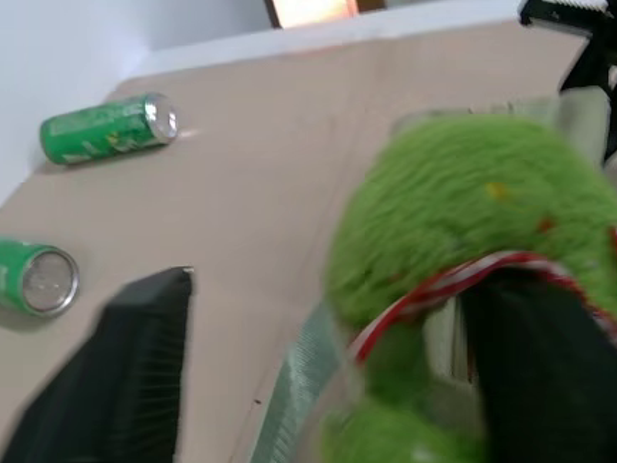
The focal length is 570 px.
Measured from the camera, the surface at (167, 415) is 0.075 meters away.
Between the surface at (264, 393) and the surface at (395, 252), the greater distance from the camera belongs to the surface at (264, 393).
The estimated depth of the surface at (284, 362) from the camera is 0.304 meters.
Looking through the camera, the surface at (150, 342) is about 0.072 meters away.
In this image, the depth of the surface at (399, 217) is roughly 0.090 meters.
From the viewpoint of this photo, the surface at (485, 232) is 0.088 meters away.
